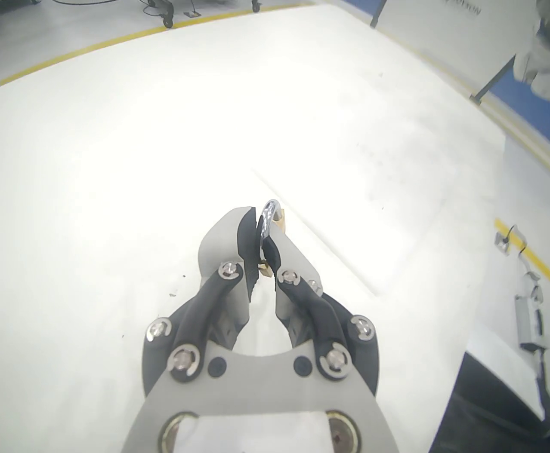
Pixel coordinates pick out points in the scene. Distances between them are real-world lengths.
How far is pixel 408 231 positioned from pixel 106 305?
31.7 cm

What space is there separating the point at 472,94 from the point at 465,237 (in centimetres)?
323.3

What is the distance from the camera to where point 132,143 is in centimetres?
21.1

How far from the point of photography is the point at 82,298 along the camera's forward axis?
5.70 inches

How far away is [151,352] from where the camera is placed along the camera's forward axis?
0.229ft

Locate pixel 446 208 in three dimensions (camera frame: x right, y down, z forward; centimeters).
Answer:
(24.6, -2.6, 29.3)

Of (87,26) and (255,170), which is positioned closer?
(255,170)

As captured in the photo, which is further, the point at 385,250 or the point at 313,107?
the point at 313,107

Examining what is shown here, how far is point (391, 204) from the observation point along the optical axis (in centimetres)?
26.6

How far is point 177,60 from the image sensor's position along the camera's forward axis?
0.29 meters

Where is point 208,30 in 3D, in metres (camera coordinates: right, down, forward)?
(-0.117, -0.348, 0.341)

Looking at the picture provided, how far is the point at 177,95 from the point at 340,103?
0.810 ft

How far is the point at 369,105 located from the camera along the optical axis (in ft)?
1.16

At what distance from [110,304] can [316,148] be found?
10.83 inches

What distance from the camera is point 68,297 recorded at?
0.14m

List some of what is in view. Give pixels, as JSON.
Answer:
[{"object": "steel shackle", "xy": [268, 217]}]

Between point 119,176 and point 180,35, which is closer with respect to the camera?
point 119,176

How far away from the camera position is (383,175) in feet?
0.93
